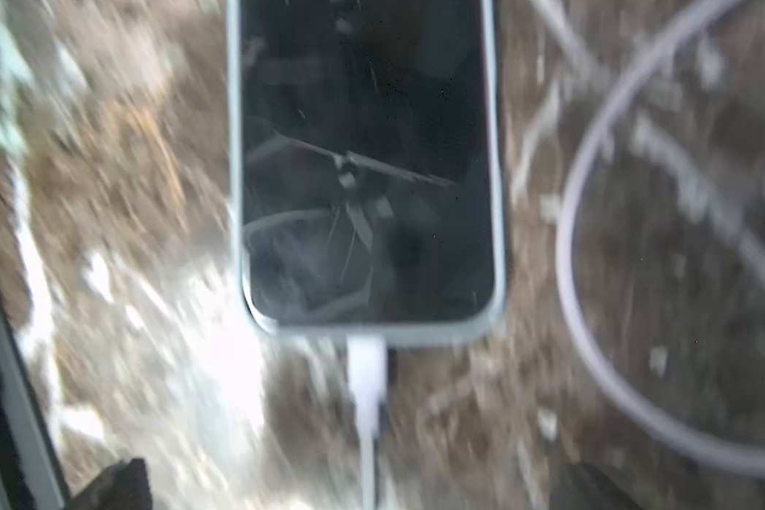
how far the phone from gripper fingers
11.0 cm.

